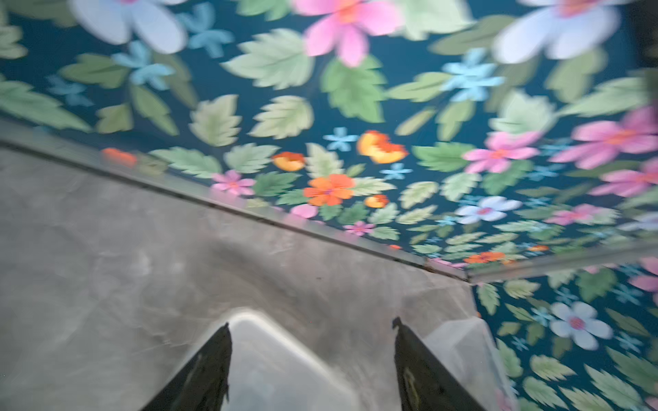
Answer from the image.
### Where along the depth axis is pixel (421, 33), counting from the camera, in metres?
0.171 metres

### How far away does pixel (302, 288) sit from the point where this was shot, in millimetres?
337 millimetres

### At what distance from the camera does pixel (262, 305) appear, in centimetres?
29.6 centimetres

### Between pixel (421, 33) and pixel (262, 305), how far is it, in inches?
12.2 inches

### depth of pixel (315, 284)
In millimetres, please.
353 millimetres

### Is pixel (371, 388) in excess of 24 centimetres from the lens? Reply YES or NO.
YES

